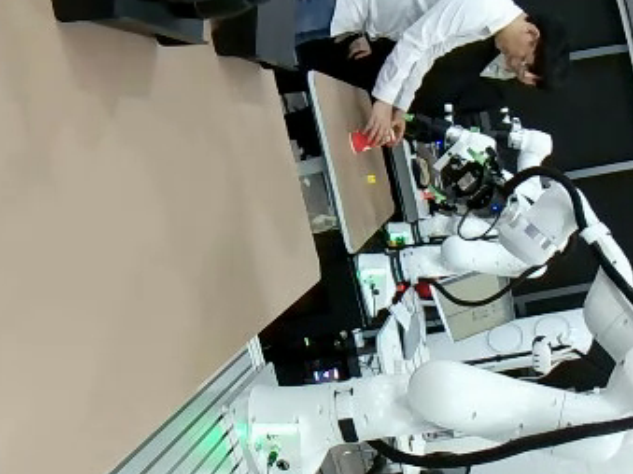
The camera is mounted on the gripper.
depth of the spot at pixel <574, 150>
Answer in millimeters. 4223mm
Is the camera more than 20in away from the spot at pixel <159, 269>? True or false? true
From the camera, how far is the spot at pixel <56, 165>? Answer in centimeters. 55.3cm
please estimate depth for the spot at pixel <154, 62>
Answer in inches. 30.6in
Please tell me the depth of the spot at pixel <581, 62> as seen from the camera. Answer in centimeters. 408.8cm
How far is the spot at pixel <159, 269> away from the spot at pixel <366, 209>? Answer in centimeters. 186.5cm
